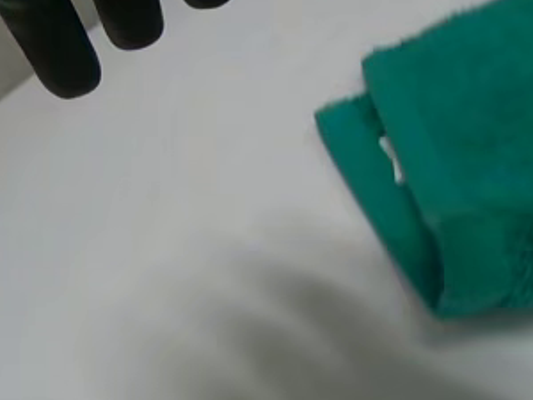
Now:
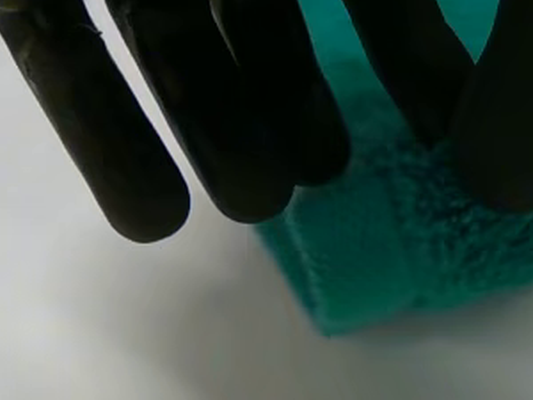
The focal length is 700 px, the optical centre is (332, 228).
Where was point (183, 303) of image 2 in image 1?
[328, 293]
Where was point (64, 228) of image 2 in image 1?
[231, 231]
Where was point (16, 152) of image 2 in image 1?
[184, 167]
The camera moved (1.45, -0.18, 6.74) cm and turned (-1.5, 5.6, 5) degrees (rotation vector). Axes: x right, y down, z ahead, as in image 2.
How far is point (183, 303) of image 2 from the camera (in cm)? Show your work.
Same point in image 1: (328, 293)
Lens distortion: small
Corrected for the turn = (328, 293) rotated by (1.5, -5.6, -5) degrees = (264, 278)
Parallax in x = 264 - 183 = 81 px
Pixels from centre = 264 - 332 = -68 px
Depth = (focal length × move right - pixels from centre × move ahead) / parallax = (700 × 1.45 - (-68) × 6.74) / 81 = (1015 - (-458.32)) / 81 = 1473.32 / 81 = 18.2 cm
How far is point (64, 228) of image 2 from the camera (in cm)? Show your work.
Same point in image 1: (231, 231)
Lens distortion: small
Corrected for the turn = (231, 231) rotated by (1.5, -5.6, -5) degrees = (160, 225)
Parallax in x = 160 - 64 = 96 px
Pixels from centre = 160 - 332 = -172 px
Depth = (focal length × move right - pixels from centre × move ahead) / parallax = (700 × 1.45 - (-172) × 6.74) / 96 = (1015 - (-1159.28)) / 96 = 2174.28 / 96 = 22.6 cm
